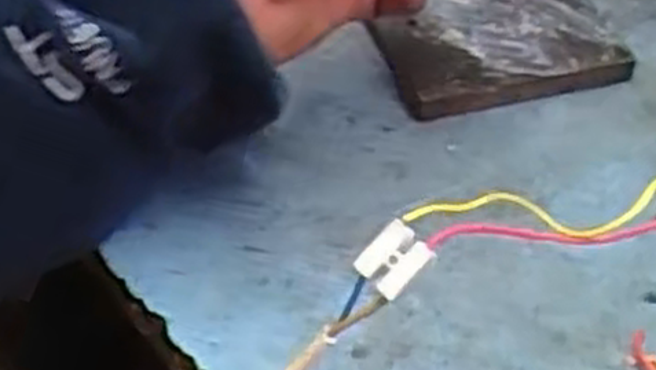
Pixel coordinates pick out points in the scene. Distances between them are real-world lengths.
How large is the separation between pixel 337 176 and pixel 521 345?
0.110 meters

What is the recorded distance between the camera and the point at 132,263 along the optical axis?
1.346 feet

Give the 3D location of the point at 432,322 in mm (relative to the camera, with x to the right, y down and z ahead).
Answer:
(38, 49, 391)

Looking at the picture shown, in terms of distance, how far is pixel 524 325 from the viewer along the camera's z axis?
0.390m

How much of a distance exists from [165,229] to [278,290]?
0.054 meters

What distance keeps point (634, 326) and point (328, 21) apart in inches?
6.88

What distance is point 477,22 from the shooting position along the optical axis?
19.88 inches

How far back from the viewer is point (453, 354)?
0.381 metres

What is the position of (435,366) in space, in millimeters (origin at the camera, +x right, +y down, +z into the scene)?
(37, 63, 377)

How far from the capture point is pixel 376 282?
0.335m

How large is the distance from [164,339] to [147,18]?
112 mm

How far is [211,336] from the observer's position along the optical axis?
1.268 ft

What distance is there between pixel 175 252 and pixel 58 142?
6.3cm

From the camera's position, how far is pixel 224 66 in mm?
371

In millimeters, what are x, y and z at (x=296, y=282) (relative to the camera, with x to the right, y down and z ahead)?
(-11, 36, 404)

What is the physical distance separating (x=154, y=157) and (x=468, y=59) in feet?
0.517

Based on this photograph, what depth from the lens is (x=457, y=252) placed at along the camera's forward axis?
41.5 centimetres

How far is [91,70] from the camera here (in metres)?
0.365
